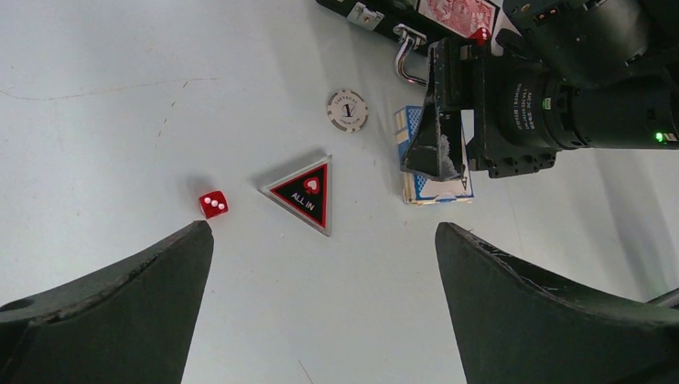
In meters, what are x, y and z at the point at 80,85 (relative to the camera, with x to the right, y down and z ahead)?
(-0.190, -0.078, 0.278)

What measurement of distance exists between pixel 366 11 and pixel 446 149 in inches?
6.05

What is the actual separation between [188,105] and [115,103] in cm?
5.2

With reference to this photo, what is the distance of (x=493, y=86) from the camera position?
0.881ft

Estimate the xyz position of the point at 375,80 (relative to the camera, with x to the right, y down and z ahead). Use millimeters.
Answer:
(35, -109, 382)

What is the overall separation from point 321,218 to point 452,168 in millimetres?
112

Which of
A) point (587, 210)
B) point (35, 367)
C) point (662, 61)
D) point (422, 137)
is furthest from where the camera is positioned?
point (587, 210)

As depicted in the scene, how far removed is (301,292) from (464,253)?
0.22m

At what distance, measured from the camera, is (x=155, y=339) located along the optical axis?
0.327 ft

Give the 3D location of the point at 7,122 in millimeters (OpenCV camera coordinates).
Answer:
(-226, -48, 257)

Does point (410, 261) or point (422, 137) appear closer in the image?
point (422, 137)

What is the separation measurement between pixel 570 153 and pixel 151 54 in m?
0.46

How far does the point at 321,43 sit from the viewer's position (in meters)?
0.36

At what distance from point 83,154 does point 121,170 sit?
0.089 feet

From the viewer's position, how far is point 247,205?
1.028 ft

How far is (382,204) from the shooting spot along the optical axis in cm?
36.3

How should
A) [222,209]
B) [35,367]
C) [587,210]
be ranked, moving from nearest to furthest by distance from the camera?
[35,367], [222,209], [587,210]

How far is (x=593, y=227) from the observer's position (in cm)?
47.1

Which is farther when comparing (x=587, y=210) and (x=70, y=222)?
(x=587, y=210)

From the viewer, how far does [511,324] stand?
91mm

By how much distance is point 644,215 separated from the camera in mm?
512

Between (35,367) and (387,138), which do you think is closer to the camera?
(35,367)

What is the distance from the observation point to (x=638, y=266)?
491 mm
